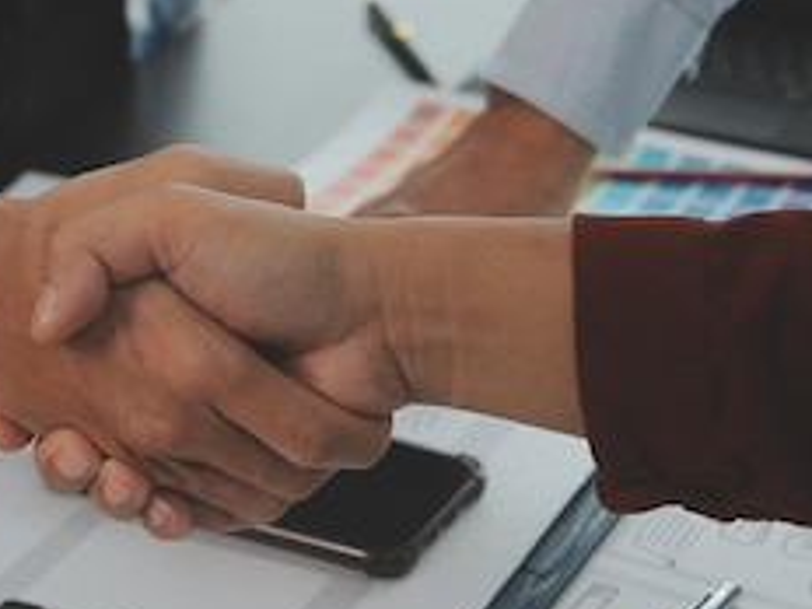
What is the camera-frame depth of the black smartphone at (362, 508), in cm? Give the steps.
Edges: (240, 534), (485, 478)
Actual size across the line of sight ≈ 12.4 cm
Apparent size = √((485 − 240)² + (534 − 478)²) = 251 px
Focal length ≈ 2170 px
Distance from the camera = focal length × actual size ÷ apparent size = 2170 × 12.4 ÷ 251 = 107.2 cm
